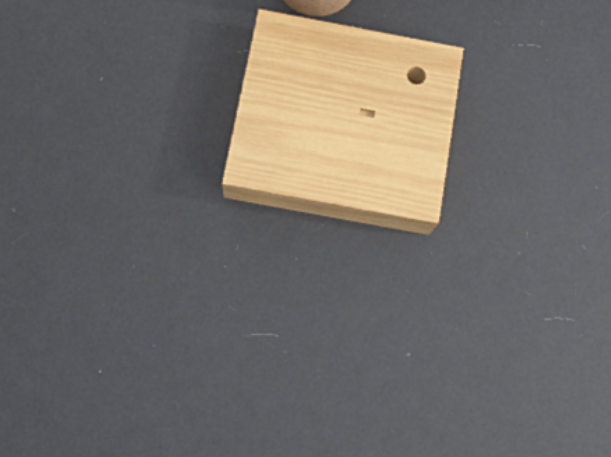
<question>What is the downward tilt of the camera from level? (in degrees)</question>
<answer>78</answer>
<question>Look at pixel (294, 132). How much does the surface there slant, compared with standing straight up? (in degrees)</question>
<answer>90</answer>
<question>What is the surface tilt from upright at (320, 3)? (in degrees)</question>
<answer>9</answer>
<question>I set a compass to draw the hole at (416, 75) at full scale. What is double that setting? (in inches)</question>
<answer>0.5</answer>
